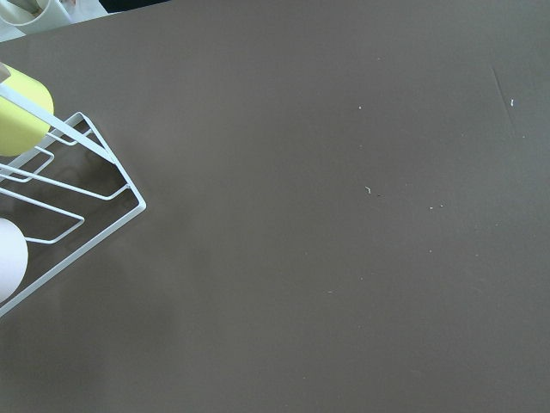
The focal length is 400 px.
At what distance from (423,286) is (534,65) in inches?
9.87

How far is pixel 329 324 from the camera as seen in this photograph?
371 millimetres

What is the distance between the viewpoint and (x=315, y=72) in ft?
1.396

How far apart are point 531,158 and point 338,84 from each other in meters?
0.201

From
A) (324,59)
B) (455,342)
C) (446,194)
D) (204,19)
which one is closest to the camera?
(455,342)

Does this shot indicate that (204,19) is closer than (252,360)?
No

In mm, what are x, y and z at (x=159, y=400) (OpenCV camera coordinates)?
(-109, 180, 374)

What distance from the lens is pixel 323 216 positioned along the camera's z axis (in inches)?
15.47

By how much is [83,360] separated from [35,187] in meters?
0.191

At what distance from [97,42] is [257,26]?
0.188 meters

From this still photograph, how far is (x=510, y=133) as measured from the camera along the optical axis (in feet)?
1.275

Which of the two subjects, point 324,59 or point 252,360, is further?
point 324,59

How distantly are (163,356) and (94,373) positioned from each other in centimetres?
7.0

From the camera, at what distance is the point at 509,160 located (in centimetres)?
38.4

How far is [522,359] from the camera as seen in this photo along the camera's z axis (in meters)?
0.347

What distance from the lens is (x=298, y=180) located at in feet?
1.324

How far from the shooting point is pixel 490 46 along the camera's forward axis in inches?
16.11

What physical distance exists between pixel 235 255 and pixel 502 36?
0.353 meters

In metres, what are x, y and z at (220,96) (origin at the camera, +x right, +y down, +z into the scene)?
(-0.059, -0.121, 0.432)

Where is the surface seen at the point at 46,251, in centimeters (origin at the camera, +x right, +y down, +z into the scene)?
(-23.8, 4.5, 41.6)

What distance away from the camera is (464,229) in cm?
37.5

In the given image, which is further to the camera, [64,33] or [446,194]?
[64,33]

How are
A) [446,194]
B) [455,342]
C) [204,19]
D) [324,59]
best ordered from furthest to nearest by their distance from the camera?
1. [204,19]
2. [324,59]
3. [446,194]
4. [455,342]
